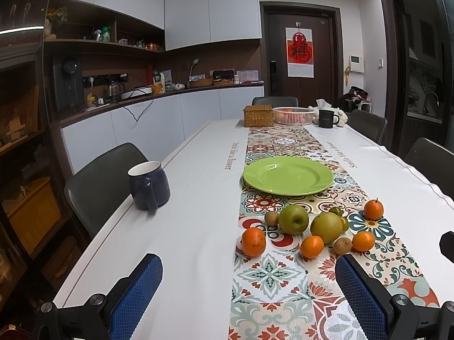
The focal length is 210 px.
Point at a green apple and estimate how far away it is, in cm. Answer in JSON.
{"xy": [293, 220], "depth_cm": 31.5}
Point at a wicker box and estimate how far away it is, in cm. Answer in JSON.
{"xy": [257, 116], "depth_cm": 105.2}
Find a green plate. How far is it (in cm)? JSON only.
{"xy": [280, 175], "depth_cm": 51.9}
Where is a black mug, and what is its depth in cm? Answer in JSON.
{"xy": [325, 116], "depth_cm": 101.4}
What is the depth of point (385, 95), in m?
1.605
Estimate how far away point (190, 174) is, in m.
0.577
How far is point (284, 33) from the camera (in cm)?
194.7
